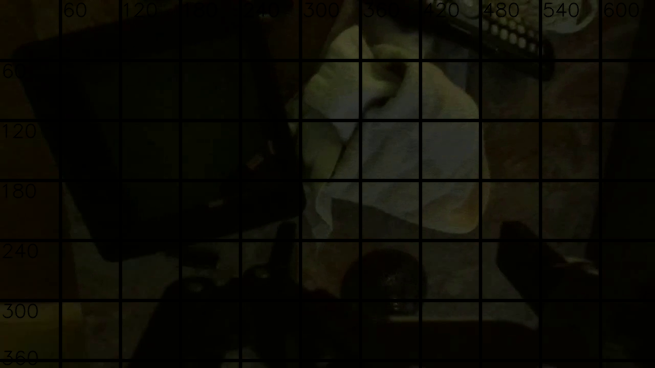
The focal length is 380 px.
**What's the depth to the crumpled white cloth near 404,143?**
It's 308mm away.

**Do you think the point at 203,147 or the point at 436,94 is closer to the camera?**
The point at 436,94 is nearer.

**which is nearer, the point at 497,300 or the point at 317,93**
The point at 317,93 sits closer.

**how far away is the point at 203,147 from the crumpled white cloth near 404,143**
Around 176mm.

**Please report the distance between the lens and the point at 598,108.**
Its depth is about 374mm.

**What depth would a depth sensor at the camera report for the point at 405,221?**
I'd estimate 382mm.

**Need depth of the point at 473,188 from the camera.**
It's about 370mm away.

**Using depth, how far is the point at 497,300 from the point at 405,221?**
About 150mm apart.

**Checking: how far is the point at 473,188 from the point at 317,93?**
Close to 197mm.

